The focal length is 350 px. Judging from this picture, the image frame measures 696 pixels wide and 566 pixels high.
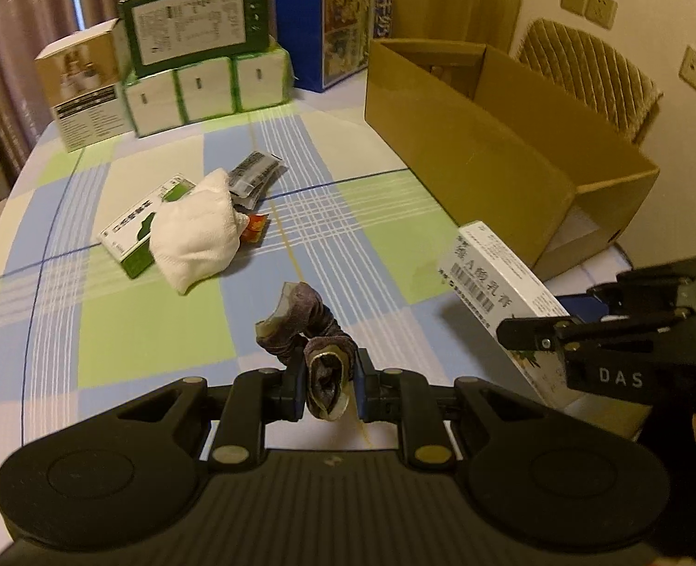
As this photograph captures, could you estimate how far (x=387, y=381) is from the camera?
0.340 feet

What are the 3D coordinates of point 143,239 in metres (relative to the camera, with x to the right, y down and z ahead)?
(-0.188, -0.039, 0.279)

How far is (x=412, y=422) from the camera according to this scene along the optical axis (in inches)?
2.93

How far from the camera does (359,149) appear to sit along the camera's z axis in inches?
16.80

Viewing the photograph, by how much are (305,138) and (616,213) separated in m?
0.391

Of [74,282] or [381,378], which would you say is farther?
[74,282]

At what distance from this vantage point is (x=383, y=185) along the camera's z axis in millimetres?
387

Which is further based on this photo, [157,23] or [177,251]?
[157,23]

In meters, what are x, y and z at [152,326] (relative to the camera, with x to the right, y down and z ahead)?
(-0.166, 0.038, 0.260)

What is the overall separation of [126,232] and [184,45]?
28.7 centimetres

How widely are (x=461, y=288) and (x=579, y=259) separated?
0.668 ft

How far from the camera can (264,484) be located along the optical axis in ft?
0.173

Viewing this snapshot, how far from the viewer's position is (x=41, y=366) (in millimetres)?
218

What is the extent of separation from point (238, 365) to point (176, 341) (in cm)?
5.8

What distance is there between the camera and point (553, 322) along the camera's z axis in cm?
15.1

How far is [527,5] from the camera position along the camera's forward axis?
26.02 inches

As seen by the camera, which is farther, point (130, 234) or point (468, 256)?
point (130, 234)
